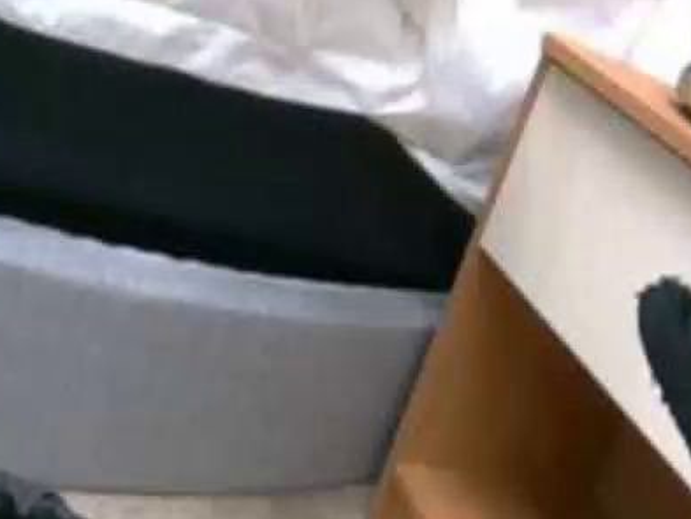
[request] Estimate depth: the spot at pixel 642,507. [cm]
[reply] 104.8 centimetres
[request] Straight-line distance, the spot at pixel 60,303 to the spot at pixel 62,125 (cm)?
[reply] 11.7 centimetres
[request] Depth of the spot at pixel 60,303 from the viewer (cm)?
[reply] 70.6 centimetres
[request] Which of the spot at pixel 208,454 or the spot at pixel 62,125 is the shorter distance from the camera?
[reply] The spot at pixel 62,125
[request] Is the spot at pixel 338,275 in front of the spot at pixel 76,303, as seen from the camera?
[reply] No
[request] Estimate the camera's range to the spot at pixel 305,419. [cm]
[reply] 90.2 centimetres
